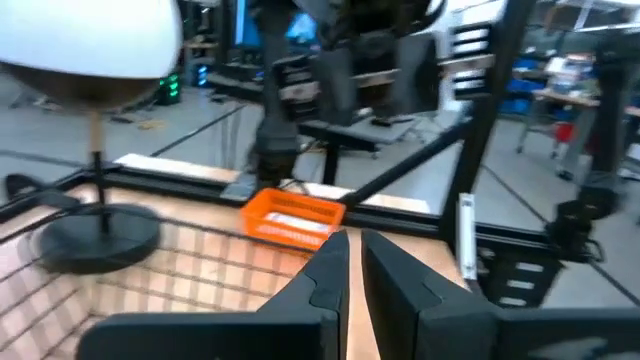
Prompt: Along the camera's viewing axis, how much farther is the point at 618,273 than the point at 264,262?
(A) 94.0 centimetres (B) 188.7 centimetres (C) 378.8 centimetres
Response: (B)

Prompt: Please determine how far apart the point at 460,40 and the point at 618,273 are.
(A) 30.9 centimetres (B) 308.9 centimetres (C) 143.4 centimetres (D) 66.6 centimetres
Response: (B)

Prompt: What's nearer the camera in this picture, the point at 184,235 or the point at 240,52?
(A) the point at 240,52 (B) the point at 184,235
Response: (B)

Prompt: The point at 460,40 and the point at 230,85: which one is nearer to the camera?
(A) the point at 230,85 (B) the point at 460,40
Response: (B)

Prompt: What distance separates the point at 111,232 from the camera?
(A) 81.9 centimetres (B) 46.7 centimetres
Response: (B)

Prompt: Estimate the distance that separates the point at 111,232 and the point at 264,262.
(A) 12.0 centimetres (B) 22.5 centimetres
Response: (B)

